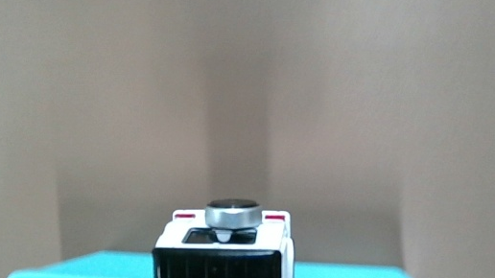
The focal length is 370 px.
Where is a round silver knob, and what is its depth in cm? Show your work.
Position in the image: (225, 214)
Edges: (205, 214), (261, 214)
Apparent span = 261 − 205 = 56 px
True span ≈ 2.0 cm
Depth = focal length × true span ÷ apparent span = 370 × 2.0 ÷ 56 = 13.2 cm
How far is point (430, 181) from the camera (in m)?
0.312
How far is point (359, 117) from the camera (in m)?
0.317
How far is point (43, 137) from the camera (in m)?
0.380
